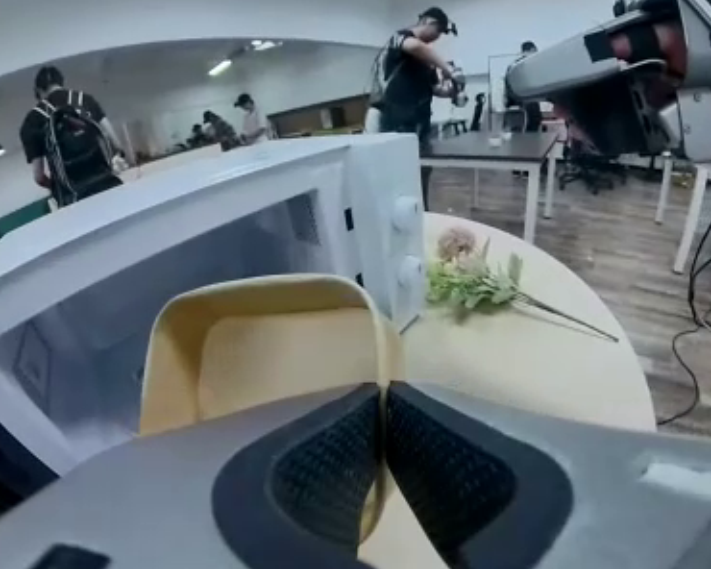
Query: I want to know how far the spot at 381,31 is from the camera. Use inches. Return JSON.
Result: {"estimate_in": 154.0}
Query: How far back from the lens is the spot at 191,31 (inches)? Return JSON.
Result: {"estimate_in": 86.3}
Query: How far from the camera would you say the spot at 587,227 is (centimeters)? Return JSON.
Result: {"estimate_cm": 205.8}
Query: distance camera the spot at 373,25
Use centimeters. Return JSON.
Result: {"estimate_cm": 374.9}
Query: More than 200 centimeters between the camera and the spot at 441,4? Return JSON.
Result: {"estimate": true}
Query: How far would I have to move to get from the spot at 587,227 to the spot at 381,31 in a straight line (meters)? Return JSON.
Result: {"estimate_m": 4.681}
